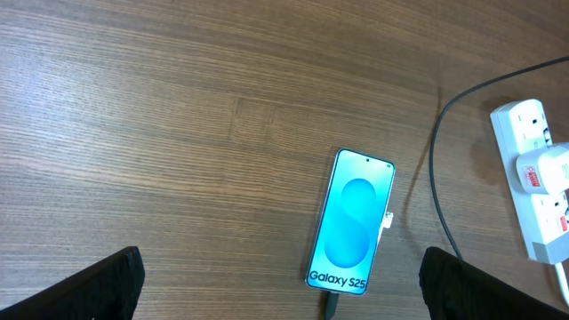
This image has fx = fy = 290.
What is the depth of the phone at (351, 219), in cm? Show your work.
True size: about 14.4 cm
Edges: (334, 290), (367, 156)
Apparent size = sqrt((367 - 334)^2 + (290 - 156)^2) = 138 px
Depth = focal length * true size / apparent size = 290 * 14.4 / 138 = 30.3 cm
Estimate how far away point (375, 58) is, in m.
0.319
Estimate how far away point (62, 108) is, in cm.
24.2
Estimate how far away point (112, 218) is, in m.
0.251
